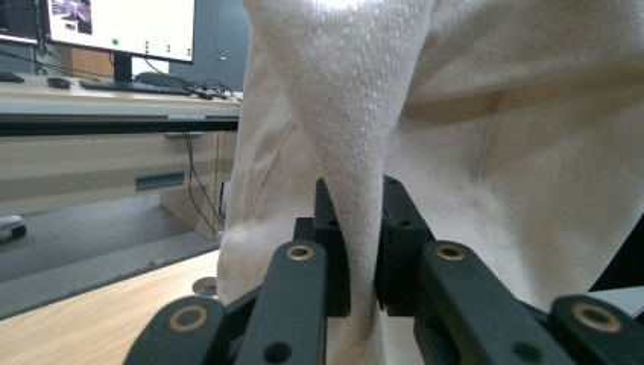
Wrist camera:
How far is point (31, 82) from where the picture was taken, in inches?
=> In this image, the depth of point (31, 82) is roughly 48.6 inches.
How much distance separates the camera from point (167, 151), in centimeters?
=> Point (167, 151) is at a depth of 146.8 centimeters.
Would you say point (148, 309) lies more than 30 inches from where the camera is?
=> No
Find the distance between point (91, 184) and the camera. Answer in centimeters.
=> The camera sees point (91, 184) at a depth of 128.3 centimeters.
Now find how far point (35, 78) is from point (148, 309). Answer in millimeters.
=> The 3D distance between point (148, 309) and point (35, 78) comes to 1455 millimeters.
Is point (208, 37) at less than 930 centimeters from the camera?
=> Yes
